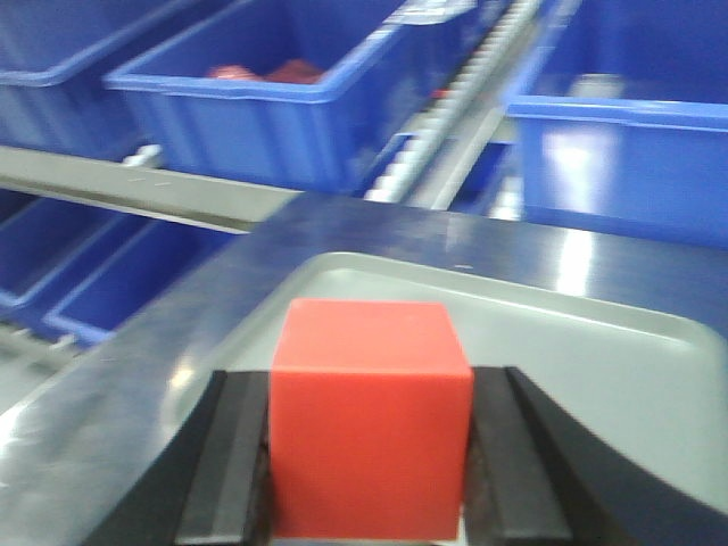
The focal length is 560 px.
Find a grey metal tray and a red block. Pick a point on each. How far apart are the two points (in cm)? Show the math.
Grey metal tray: pixel (592, 354), depth ≈ 42.3 cm
Red block: pixel (370, 415), depth ≈ 9.6 cm
Gap across the image ≈ 17.6 cm
Depth gap = 42.3 − 9.6 = 32.7 cm
Distance = √(gap across the image² + depth gap²) = √(17.6² + 32.7²) = 37.1 cm
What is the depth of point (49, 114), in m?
0.951
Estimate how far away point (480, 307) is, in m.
0.478
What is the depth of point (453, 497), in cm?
10.5
